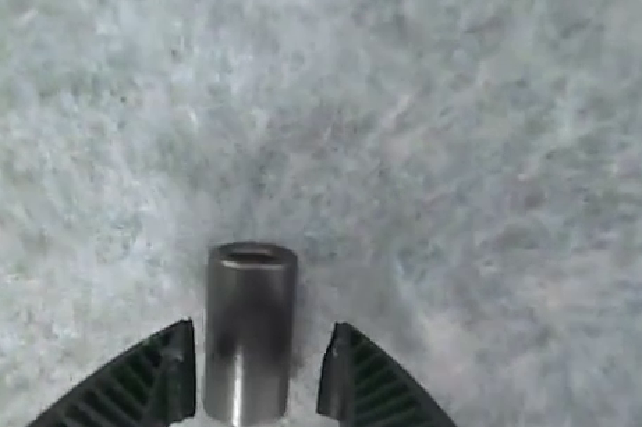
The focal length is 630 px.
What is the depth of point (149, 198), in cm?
13.0
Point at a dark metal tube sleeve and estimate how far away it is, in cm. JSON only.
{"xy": [249, 333], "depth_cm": 11.9}
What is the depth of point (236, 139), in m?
0.127
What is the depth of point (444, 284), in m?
0.131
